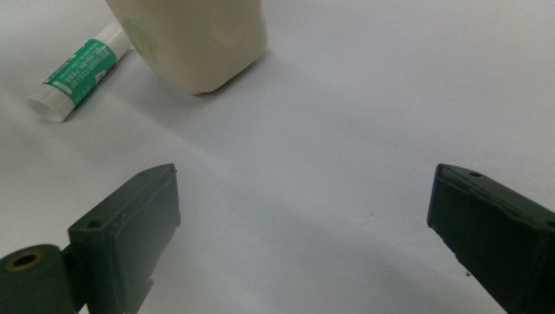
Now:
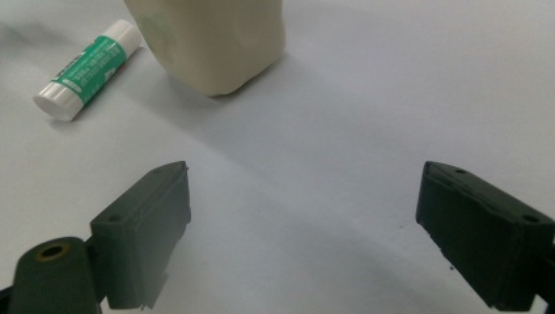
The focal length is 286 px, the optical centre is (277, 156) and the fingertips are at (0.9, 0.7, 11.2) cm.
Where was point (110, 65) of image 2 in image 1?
[100, 67]
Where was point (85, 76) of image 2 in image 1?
[76, 78]
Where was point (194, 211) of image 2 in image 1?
[183, 214]
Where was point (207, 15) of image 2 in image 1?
[184, 16]
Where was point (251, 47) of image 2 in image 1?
[232, 46]
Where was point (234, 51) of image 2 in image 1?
[214, 50]
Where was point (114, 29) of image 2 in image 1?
[104, 33]
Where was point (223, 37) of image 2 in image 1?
[201, 36]
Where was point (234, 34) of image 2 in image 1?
[213, 33]
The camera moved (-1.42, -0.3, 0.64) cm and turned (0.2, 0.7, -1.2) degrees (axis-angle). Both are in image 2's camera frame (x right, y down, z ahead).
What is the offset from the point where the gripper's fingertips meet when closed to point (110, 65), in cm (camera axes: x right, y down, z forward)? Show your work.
Match in image 1: (100, 67)
Lens distortion: small
Without the rotation = (100, 67) rotated by (-0.2, -0.7, 1.2) degrees = (97, 64)
Shift in x = 97 - 110 = -13 px
Pixels from centre = 97 - 277 = -180 px
Depth = (focal length * move right - pixels from centre * move ahead) / shift = (286 * (-1.42) - (-180) * 0.64) / (-13) = (-406.12 - (-115.2)) / (-13) = -290.92 / (-13) = 22.4 cm
Right of the camera = (x - centre x) * depth / focal length = (110 - 277) * 22.4 / 286 = -13.1 cm
Down from the camera = (y - centre y) * depth / focal length = (65 - 156) * 22.4 / 286 = -7.1 cm
From the fingertips = (right, down, depth) - fingertips = (-13.1, -7.1, 22.4) - (0.9, 0.7, 11.2) = (-14.0, -7.8, 11.2) cm
Is that point where the fingertips would close? no
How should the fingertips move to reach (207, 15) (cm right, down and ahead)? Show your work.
Match in image 1: (184, 16)
Lens distortion: small
Without the rotation = (184, 16) rotated by (-0.2, -0.7, 1.2) degrees = (183, 15)
Shift in x = 183 - 207 = -24 px
Pixels from centre = 183 - 277 = -94 px
Depth = (focal length * move right - pixels from centre * move ahead) / shift = (286 * (-1.42) - (-94) * 0.64) / (-24) = (-406.12 - (-60.16)) / (-24) = -345.96 / (-24) = 14.4 cm
Right of the camera = (x - centre x) * depth / focal length = (207 - 277) * 14.4 / 286 = -3.5 cm
Down from the camera = (y - centre y) * depth / focal length = (15 - 156) * 14.4 / 286 = -7.1 cm
From the fingertips = (right, down, depth) - fingertips = (-3.5, -7.1, 14.4) - (0.9, 0.7, 11.2) = (-4.4, -7.8, 3.2) cm
Is that point where the fingertips would close? no
